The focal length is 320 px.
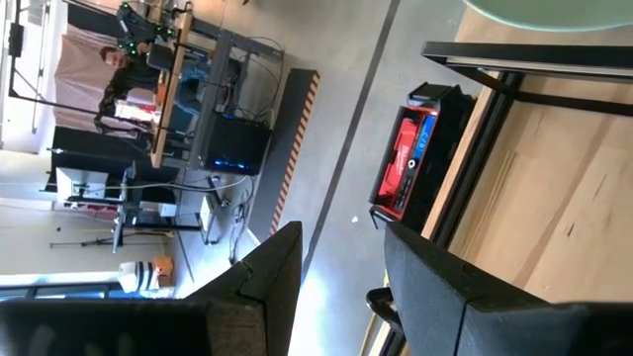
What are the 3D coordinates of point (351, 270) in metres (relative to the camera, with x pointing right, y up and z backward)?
(0.189, -0.514, -1.839)

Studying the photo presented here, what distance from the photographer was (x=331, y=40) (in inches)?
91.26

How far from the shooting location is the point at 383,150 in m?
1.742

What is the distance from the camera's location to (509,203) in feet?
1.198

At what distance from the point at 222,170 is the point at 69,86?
1839mm

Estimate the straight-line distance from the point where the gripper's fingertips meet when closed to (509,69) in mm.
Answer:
210

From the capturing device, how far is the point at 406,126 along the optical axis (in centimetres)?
108.4

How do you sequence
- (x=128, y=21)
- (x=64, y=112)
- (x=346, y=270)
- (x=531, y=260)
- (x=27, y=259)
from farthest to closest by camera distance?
(x=27, y=259)
(x=64, y=112)
(x=128, y=21)
(x=346, y=270)
(x=531, y=260)

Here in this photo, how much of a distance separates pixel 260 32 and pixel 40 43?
2220mm

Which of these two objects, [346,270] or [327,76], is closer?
[346,270]

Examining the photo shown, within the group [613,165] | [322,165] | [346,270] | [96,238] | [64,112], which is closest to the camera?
[613,165]

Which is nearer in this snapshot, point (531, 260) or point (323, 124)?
point (531, 260)

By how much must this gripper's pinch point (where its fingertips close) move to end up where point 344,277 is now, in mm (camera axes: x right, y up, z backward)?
(143, -548, -1773)

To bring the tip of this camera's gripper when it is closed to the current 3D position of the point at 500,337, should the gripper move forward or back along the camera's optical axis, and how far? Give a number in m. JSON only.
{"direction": "back", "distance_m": 0.059}

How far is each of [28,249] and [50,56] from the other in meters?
2.707

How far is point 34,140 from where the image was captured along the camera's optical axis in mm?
3692

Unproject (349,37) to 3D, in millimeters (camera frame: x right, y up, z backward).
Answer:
(207, 962, -2134)

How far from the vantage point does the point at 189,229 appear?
4.079 metres

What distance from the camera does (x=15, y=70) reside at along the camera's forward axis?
307.7cm

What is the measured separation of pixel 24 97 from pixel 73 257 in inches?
94.16

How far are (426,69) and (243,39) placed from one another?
2.075 metres

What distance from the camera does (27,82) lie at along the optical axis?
319.1cm

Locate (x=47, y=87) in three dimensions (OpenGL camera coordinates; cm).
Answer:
(-282.0, 97.4, -329.9)

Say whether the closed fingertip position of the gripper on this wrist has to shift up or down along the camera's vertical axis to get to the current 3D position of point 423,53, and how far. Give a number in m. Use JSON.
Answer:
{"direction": "up", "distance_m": 0.126}

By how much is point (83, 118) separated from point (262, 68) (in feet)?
6.286

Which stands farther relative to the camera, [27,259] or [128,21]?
[27,259]

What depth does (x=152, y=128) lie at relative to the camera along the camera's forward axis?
9.586 feet
